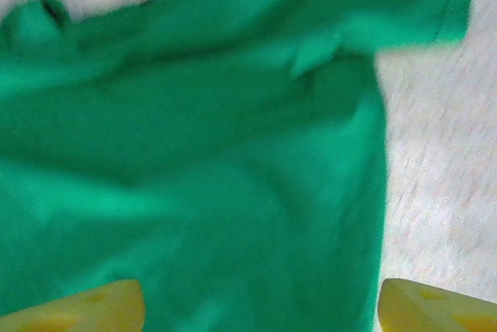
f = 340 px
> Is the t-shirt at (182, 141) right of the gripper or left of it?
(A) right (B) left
B
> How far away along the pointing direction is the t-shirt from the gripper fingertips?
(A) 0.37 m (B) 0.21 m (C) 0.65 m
B
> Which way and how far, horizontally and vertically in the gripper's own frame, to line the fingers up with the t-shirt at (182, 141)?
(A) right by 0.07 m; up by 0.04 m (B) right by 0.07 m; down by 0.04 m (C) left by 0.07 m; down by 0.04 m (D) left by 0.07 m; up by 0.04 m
C
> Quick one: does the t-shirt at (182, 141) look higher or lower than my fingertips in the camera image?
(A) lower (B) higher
B
